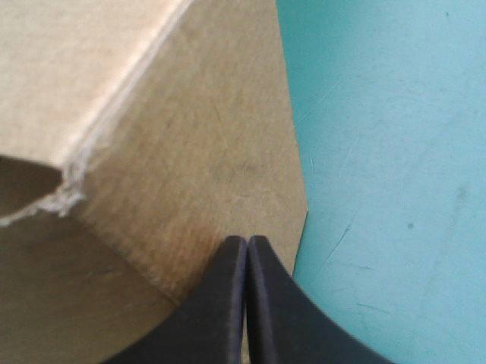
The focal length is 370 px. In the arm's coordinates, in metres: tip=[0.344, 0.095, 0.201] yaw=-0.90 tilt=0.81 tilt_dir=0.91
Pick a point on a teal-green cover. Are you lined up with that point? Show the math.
Teal-green cover: pixel (380, 114)
Spot straight below the gripper: (291, 297)
Offset right in the picture ≈ 0.068 m
Offset up in the picture ≈ 0.124 m
Picture right, in the arm's axes = (cos(yaw), sin(yaw)) = (cos(-0.90), sin(-0.90)) = (0.622, -0.783)
Picture up, in the arm's axes = (-sin(yaw), cos(yaw)) = (0.783, 0.622)
Move = offset right × picture right + offset up × picture up = 0.068 × (0.622, -0.783) + 0.124 × (0.783, 0.622) = (0.139, 0.024) m
Goal = tip + move = (0.344, 0.095) + (0.139, 0.024) = (0.483, 0.119) m
Distance to move = √(0.139² + 0.024²) = 0.141 m
Lined up (within 0.02 m)? 0.141 ≥ 0.02, so no
